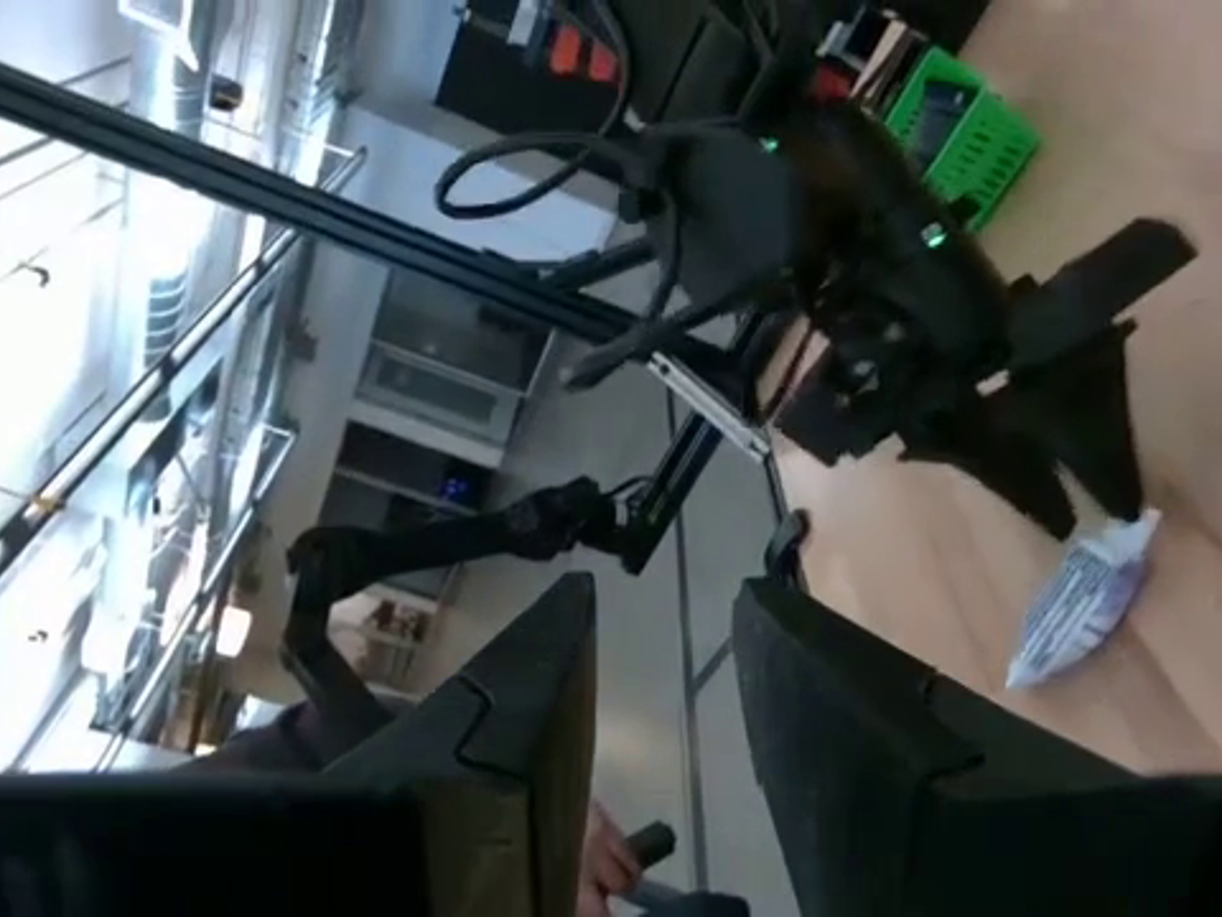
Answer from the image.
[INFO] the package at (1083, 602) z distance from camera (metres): 0.337
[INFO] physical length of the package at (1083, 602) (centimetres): 8.1
